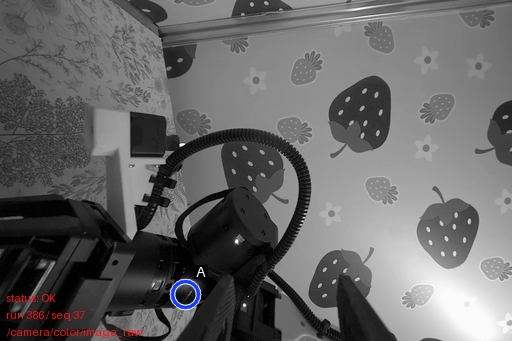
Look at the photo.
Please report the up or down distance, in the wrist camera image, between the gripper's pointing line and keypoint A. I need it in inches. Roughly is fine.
down by 4 inches
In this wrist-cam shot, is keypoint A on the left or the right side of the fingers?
left
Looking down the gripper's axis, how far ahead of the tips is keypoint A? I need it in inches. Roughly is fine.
3 inches
